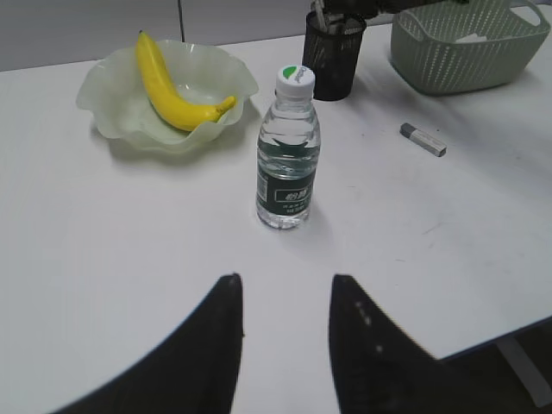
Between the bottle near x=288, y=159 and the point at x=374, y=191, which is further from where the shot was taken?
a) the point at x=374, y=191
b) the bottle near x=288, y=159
a
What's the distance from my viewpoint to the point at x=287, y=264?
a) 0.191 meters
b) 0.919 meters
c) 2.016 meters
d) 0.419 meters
d
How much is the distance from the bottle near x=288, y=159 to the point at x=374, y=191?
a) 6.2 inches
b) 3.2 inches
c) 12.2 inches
a
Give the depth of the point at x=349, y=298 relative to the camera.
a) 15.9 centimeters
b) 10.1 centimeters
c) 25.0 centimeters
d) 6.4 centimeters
b
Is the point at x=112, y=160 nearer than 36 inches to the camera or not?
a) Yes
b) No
a
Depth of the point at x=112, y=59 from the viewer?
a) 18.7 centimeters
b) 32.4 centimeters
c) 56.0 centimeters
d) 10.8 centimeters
c
